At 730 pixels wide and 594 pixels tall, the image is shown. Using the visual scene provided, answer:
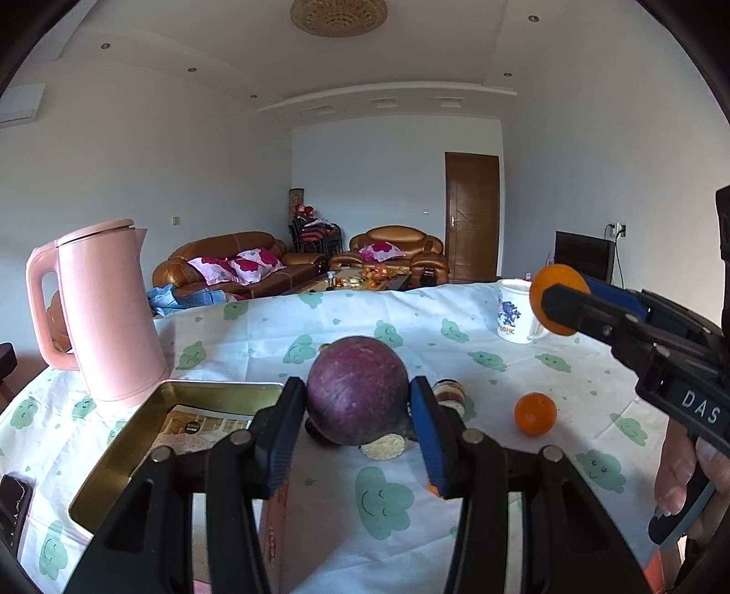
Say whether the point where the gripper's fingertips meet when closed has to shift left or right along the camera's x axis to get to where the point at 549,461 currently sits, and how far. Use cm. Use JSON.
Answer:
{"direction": "right", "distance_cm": 5.6}

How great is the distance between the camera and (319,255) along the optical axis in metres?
3.666

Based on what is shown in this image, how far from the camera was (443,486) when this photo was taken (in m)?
0.064

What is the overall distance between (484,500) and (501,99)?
14.394ft

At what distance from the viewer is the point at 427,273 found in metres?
3.313

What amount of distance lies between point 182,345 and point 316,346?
22.4 cm

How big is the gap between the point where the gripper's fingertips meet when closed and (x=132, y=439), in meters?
0.224

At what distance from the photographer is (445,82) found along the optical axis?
2.580m

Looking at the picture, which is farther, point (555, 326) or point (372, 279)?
point (372, 279)

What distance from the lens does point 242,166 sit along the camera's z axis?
3.191m

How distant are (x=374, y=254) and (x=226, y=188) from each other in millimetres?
2104

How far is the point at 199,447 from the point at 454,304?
1.553 ft

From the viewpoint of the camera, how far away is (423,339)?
458mm

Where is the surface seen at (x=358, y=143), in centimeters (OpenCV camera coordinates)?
(2.0, -277.9, 398.7)

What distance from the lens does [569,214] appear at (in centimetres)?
175.2

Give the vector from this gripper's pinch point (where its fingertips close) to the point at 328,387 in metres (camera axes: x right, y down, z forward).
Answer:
(-0.011, -0.006, -0.026)

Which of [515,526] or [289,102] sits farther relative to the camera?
[289,102]

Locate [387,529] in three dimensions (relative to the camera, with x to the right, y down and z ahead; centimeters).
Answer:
(2.1, 15.2, 15.2)

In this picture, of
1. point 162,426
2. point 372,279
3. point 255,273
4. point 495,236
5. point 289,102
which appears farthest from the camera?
point 495,236

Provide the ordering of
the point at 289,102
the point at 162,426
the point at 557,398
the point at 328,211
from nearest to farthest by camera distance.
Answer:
the point at 162,426
the point at 557,398
the point at 289,102
the point at 328,211

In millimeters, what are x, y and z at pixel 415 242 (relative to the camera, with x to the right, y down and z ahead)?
(829, -984, 3803)

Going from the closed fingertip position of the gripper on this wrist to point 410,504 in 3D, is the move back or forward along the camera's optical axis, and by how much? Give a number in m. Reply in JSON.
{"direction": "forward", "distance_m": 0.042}

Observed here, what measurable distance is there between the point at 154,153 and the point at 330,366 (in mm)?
3069

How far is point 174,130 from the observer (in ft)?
6.511

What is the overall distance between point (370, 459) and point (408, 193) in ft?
14.492

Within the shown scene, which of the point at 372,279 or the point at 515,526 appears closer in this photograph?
the point at 515,526

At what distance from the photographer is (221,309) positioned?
17.34 inches
